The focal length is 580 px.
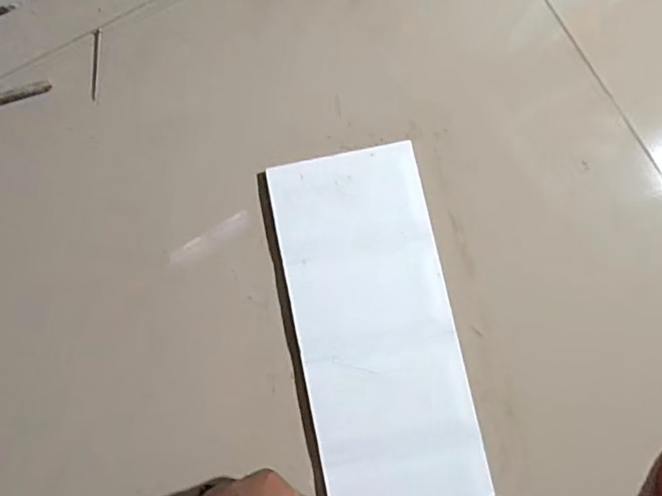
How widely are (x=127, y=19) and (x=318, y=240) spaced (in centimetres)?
20.1

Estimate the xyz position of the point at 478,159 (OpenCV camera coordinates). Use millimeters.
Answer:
(100, -60, 392)

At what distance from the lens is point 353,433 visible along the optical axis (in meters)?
0.365

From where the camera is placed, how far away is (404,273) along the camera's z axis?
1.227 ft

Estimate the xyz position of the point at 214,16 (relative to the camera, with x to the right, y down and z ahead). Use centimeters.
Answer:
(-8.0, -16.0, 38.9)

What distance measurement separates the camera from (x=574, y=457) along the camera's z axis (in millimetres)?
377

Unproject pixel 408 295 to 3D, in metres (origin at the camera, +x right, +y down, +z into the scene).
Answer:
(0.050, 0.029, 0.374)

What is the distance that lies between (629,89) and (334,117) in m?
0.200

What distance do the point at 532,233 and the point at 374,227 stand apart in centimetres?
10.8

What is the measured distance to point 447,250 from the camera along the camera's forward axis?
0.378 m

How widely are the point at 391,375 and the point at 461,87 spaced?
19.8cm

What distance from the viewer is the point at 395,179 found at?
376 millimetres

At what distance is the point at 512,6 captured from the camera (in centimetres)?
39.8

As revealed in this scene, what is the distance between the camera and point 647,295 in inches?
15.09

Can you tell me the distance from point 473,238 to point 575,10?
17.4cm

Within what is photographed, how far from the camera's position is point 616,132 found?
390 mm

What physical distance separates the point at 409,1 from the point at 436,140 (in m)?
0.101

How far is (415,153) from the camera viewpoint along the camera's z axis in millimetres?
383
